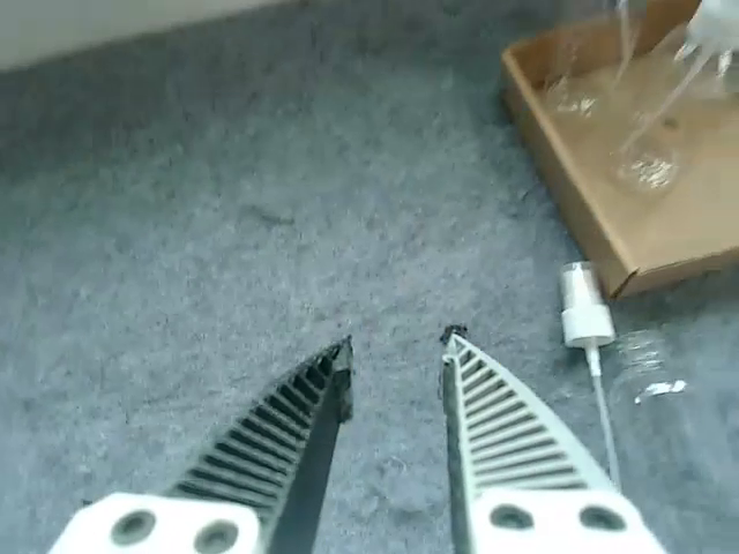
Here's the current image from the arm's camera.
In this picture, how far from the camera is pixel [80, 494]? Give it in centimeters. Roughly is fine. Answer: 29 centimeters
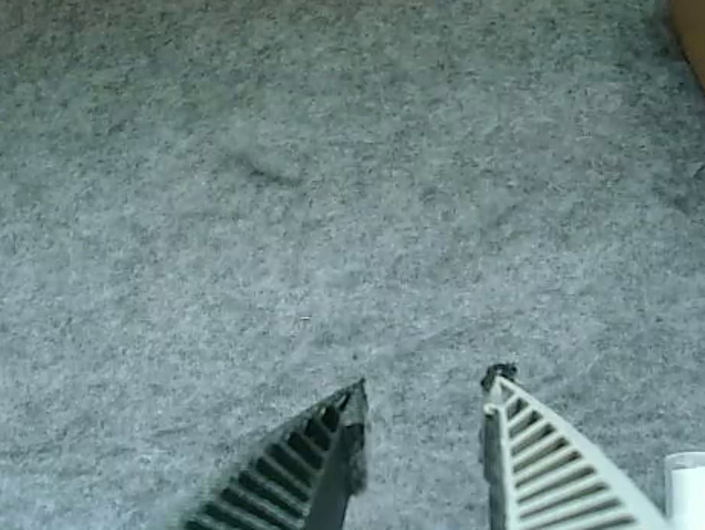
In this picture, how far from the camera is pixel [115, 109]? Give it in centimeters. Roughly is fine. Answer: 30 centimeters
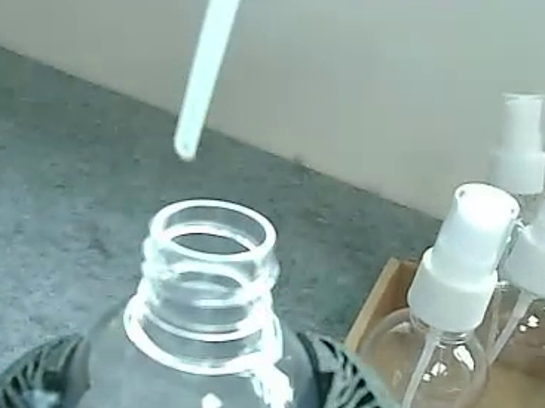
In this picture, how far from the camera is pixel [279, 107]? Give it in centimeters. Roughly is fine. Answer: 53 centimeters
